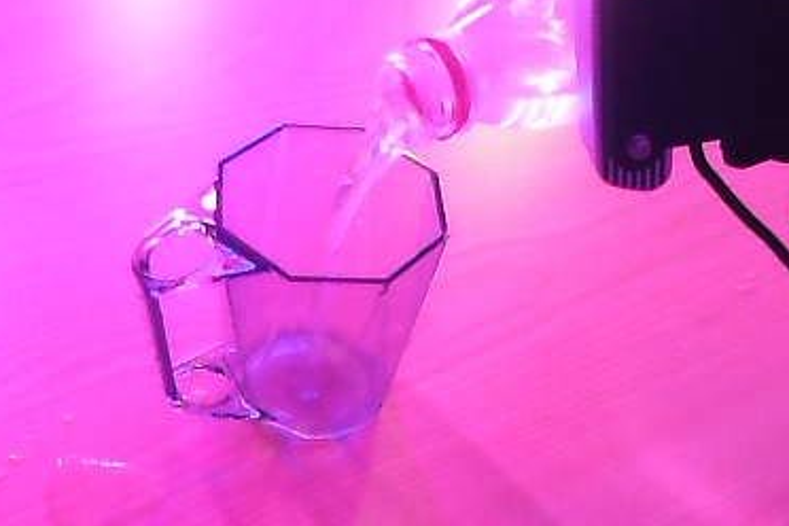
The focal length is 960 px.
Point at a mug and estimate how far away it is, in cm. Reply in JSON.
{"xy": [297, 348], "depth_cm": 33.3}
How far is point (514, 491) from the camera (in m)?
0.39
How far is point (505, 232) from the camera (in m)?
0.48
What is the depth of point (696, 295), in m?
0.47
